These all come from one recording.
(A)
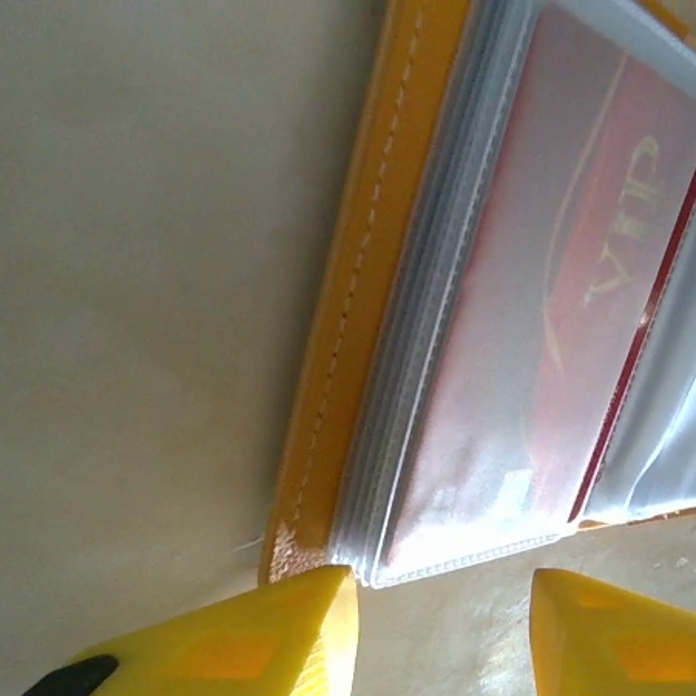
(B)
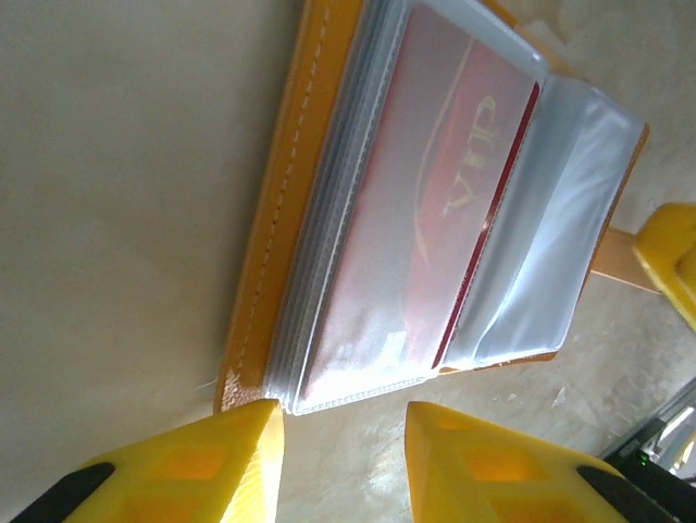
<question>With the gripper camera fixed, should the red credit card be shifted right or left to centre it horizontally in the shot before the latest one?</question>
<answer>Left.</answer>
